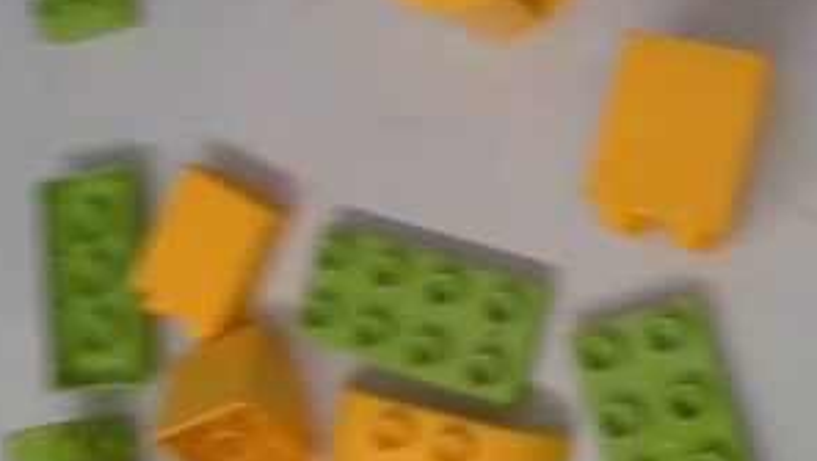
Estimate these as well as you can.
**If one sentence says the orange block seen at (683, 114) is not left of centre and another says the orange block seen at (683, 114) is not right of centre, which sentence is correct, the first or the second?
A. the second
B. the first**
B.

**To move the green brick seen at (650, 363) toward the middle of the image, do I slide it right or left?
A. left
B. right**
A.

